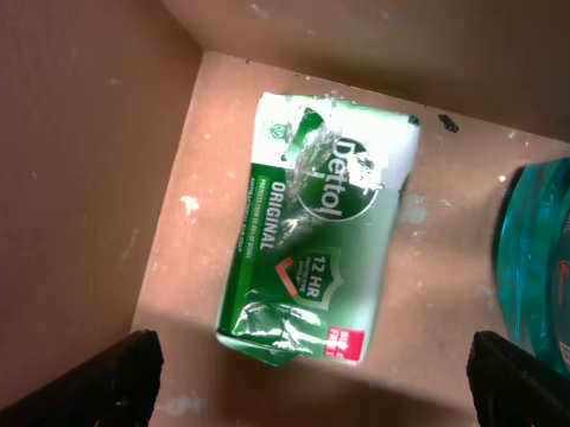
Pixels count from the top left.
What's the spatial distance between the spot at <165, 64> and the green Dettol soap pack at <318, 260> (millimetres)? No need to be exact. About 90 millimetres.
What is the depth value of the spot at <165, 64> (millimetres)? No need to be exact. About 139 millimetres.
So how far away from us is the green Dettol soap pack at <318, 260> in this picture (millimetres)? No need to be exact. About 146 millimetres.
